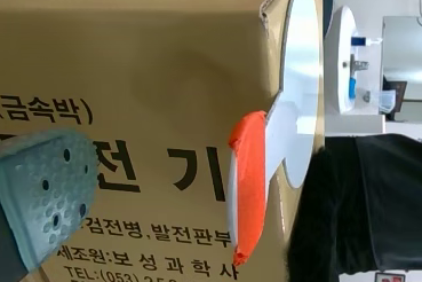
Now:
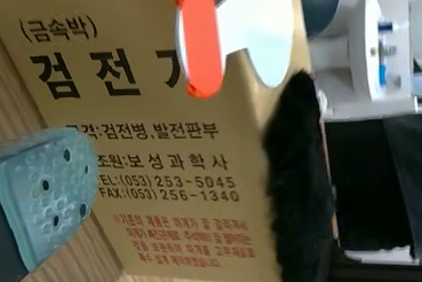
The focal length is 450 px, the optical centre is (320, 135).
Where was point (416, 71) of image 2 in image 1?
[385, 88]
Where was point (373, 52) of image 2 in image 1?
[345, 65]
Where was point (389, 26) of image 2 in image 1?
[362, 41]
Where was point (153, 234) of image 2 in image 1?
out of view
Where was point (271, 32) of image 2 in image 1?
[303, 120]
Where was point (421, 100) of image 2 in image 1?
[388, 116]
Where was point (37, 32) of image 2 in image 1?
[11, 109]
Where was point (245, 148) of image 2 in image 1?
[264, 262]
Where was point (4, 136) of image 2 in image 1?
out of view
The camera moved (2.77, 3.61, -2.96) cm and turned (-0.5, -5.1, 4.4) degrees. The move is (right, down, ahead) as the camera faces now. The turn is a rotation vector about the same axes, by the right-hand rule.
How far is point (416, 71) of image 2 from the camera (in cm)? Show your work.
Match in image 1: (385, 88)
Lens distortion: small
With the camera's turn undone = (385, 88) rotated by (0.5, 5.1, -4.4) degrees = (423, 77)
Parallax in x = 423 - 416 = 7 px, too small to triangulate
Depth: about 270.0 cm
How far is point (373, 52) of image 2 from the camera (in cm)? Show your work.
Match in image 1: (345, 65)
Lens distortion: small
With the camera's turn undone = (345, 65) rotated by (0.5, 5.1, -4.4) degrees = (380, 57)
Parallax in x = 380 - 373 = 7 px, too small to triangulate
Depth: about 243.5 cm
